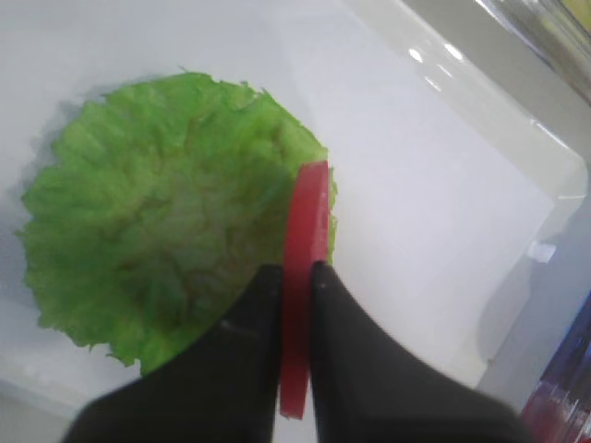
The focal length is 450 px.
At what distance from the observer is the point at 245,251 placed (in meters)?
0.182

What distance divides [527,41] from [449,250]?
104mm

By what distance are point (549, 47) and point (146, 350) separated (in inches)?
8.47

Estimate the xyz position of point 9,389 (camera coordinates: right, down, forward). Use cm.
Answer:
(-11.4, 7.2, 17.9)

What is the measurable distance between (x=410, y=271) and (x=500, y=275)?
55 mm

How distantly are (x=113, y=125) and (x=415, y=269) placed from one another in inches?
6.09

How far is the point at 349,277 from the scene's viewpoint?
0.716 feet

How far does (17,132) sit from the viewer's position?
6.61 inches

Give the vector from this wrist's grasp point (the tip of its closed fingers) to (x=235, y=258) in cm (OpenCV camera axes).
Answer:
(-2.5, -0.5, 5.8)

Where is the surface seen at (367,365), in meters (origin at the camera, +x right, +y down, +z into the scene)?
(0.011, 0.025, 0.070)

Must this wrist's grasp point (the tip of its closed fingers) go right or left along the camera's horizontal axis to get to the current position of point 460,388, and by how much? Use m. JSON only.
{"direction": "right", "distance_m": 0.023}

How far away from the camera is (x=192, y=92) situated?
0.164 metres

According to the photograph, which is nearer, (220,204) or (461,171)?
(220,204)

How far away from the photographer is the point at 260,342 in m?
0.079

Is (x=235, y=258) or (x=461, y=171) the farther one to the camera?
(x=461, y=171)

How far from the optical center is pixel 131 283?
0.171m

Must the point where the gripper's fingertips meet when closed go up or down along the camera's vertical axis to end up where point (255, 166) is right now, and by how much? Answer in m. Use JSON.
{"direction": "up", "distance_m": 0.041}

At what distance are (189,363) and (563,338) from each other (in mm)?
227

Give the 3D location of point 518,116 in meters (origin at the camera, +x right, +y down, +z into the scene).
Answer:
(0.114, -0.047, 0.236)

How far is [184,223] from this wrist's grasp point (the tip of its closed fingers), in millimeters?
69

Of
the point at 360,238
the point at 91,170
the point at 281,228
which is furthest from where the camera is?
the point at 360,238

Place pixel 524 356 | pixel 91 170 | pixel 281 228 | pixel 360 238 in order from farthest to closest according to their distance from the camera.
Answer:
pixel 524 356 → pixel 360 238 → pixel 281 228 → pixel 91 170

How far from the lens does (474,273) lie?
0.240 metres

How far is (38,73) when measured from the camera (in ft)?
0.550

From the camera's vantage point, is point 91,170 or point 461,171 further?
point 461,171

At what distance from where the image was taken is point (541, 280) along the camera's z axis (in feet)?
0.832

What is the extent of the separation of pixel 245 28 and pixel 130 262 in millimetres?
105
